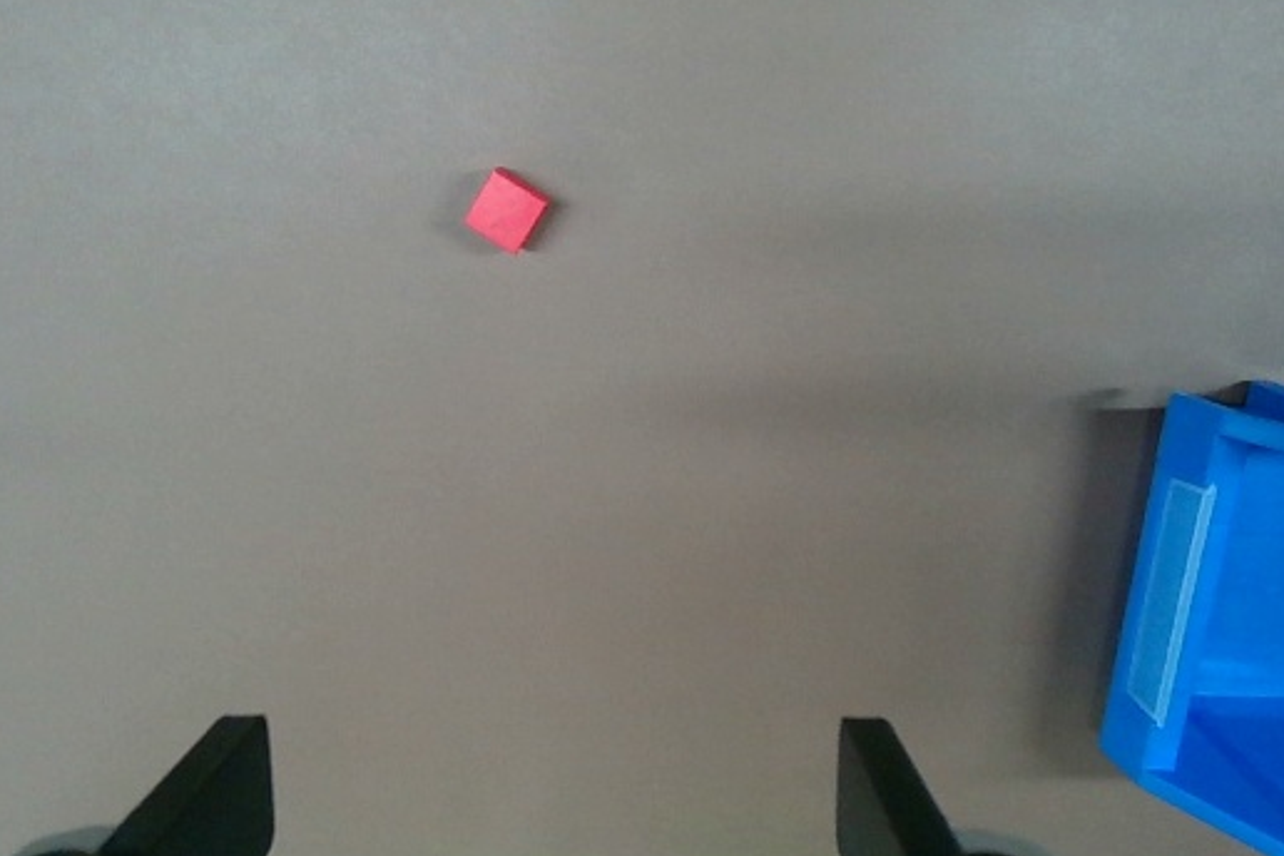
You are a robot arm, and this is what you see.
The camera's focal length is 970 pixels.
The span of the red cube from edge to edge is 3.6 cm.
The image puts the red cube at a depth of 54.1 cm.
